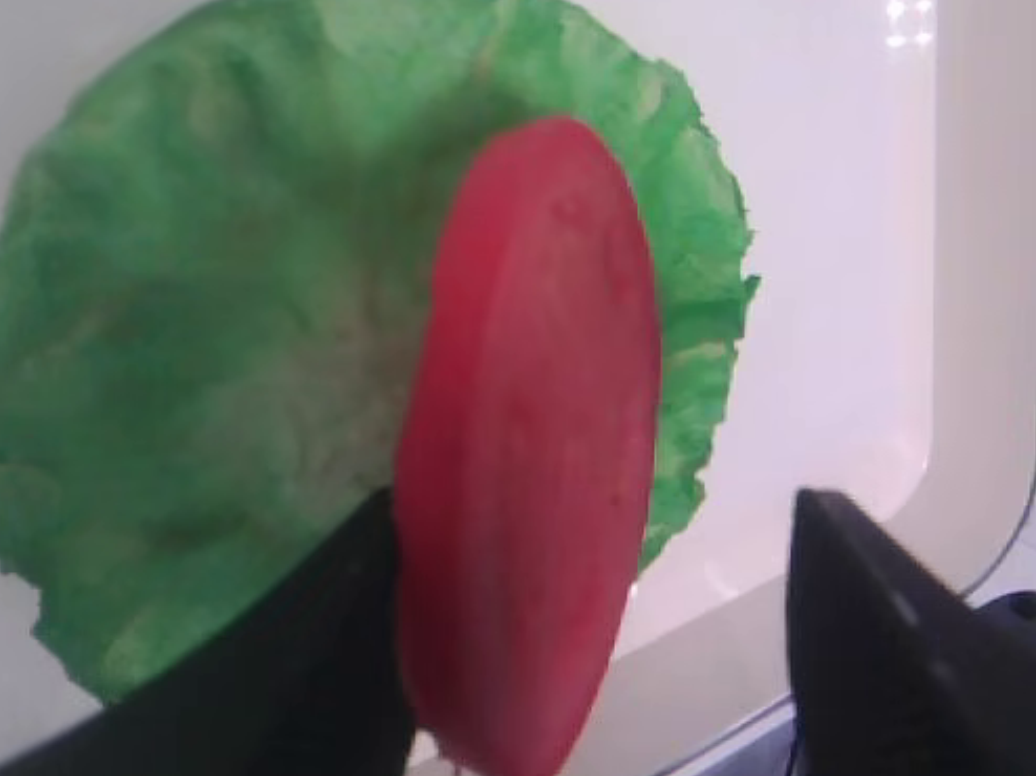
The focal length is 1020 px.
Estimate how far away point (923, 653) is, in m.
0.081
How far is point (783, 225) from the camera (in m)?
0.216
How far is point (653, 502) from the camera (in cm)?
18.5
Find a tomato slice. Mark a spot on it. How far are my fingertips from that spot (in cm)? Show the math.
Where the fingertips would meet: at (615, 527), depth ≈ 12.1 cm
Tomato slice: at (527, 447), depth ≈ 11.5 cm
Ahead = object depth − fingertip depth = 11.5 − 12.1 = -0.6 cm
Right of the fingertips ≈ -1.0 cm
Down from the fingertips ≈ -1.0 cm
Straight-line distance = √(ahead² + right² + down²) = √((-0.6)² + (-1.0)² + (-1.0)²) = 1.5 cm
